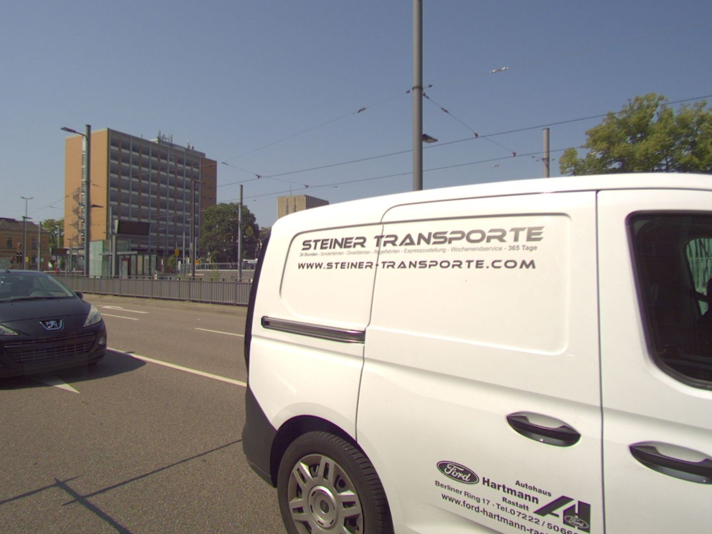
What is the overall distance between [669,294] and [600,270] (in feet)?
0.63

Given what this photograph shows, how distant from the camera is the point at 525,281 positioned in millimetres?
1675

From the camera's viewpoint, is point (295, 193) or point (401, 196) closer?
point (401, 196)

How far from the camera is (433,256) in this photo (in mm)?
2031

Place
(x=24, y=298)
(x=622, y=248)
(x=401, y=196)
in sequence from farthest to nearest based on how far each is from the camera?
(x=24, y=298) > (x=401, y=196) > (x=622, y=248)

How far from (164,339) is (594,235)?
9.37m

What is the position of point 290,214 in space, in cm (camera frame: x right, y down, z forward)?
(-37, -28, 265)

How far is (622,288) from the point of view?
152 centimetres

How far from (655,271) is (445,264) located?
669 millimetres

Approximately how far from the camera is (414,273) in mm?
1976

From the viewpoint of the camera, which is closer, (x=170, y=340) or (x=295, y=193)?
(x=295, y=193)

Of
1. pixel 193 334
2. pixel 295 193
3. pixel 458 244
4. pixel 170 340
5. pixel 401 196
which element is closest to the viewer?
pixel 458 244

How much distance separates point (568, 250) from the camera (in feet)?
5.46

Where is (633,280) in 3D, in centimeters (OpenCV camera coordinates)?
(87, 4, 158)

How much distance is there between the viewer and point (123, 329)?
36.1ft

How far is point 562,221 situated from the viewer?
1.76 m

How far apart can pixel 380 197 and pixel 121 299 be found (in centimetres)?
2165

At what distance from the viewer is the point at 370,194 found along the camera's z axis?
2.44m

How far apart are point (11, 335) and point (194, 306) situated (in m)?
12.2

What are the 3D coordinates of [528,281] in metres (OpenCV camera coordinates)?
(0.58, 0.05, 1.67)

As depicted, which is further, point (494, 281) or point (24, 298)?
point (24, 298)

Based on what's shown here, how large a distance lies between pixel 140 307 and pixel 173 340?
10.6 meters

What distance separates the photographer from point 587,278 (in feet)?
5.21
